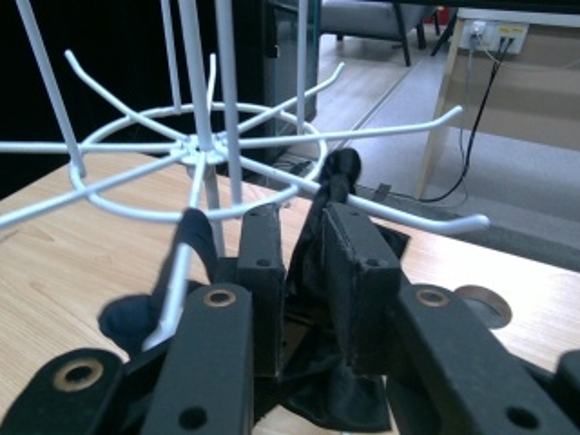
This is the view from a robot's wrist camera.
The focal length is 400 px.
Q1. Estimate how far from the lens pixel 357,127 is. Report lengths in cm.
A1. About 212 cm

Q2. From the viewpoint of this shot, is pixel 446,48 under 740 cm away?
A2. Yes

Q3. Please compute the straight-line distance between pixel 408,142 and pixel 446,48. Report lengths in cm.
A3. About 179 cm

